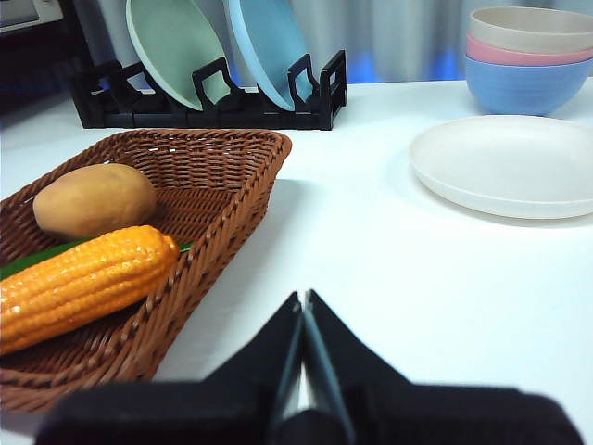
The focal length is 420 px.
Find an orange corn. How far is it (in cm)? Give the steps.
Position in the image: (114, 269)
Endpoints: (67, 250), (97, 318)
Span in the image = √((97 - 67)² + (318 - 250)²) = 74 px
Actual span ≈ 4.4 cm
Distance = focal length · actual span / span in the image = 420 · 4.4 / 74 = 25.0 cm
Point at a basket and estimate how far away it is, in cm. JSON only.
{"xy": [213, 176], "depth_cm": 40.4}
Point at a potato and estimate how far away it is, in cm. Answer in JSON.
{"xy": [102, 198], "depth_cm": 30.4}
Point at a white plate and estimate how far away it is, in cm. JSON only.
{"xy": [507, 166], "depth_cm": 41.5}
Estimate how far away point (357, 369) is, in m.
0.083
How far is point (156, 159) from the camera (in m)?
0.414
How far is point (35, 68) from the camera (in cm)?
70.7
